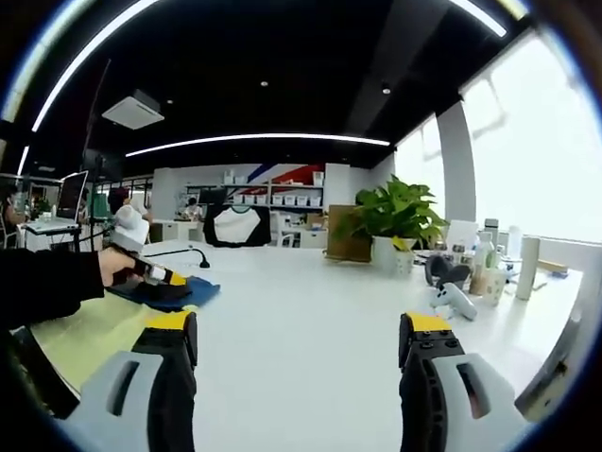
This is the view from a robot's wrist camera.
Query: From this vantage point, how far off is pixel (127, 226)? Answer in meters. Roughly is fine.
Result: 0.24 m
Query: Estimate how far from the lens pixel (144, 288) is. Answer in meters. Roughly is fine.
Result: 0.30 m
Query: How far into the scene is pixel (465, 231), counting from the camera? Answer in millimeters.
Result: 776 mm
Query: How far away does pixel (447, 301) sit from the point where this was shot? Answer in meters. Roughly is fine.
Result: 0.32 m
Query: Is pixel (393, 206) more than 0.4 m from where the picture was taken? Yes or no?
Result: yes
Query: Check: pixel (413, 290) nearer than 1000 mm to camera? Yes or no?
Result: yes
